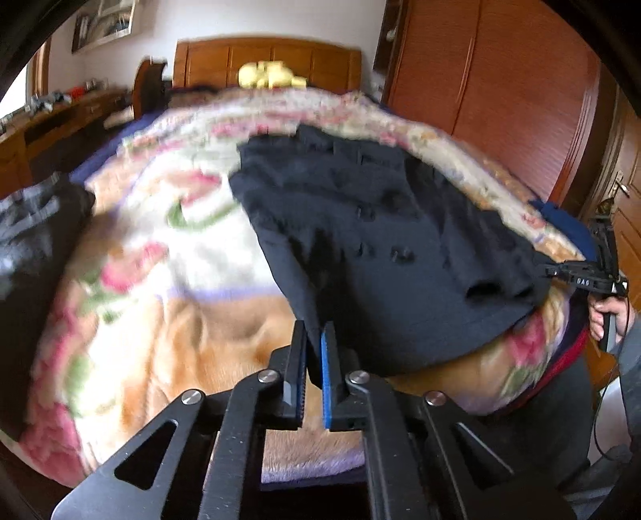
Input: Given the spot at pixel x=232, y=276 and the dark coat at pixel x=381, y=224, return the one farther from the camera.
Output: the dark coat at pixel x=381, y=224
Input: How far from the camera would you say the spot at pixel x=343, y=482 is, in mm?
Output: approx. 106 mm
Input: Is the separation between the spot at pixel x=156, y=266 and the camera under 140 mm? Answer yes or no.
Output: no
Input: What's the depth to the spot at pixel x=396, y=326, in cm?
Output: approx. 18 cm
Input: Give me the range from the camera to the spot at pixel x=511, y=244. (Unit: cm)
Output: approx. 26 cm
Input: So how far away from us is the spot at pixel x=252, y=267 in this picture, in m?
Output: approx. 0.23 m
